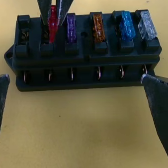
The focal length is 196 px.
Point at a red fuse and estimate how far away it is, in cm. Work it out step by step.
Pixel: (52, 24)
Edge pixels: (53, 5), (53, 42)
Apparent size = 42 - 5 = 37 px
Real size ≈ 2.2 cm
Depth = focal length · real size / apparent size = 196 · 2.2 / 37 = 11.7 cm
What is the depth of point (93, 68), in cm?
12.6
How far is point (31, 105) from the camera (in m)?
0.13
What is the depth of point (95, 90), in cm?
13.5
